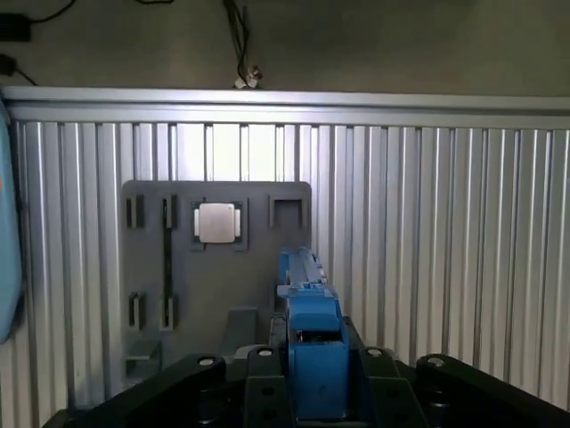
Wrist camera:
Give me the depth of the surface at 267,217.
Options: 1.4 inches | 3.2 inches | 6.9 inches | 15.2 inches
15.2 inches
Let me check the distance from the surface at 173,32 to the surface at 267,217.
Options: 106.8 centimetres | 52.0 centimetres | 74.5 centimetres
106.8 centimetres
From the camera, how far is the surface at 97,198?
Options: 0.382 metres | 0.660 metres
0.382 metres
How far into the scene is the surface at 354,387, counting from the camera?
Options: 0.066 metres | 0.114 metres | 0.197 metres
0.114 metres
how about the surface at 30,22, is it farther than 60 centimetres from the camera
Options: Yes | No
Yes
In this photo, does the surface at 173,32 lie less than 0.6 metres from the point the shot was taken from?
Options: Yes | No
No
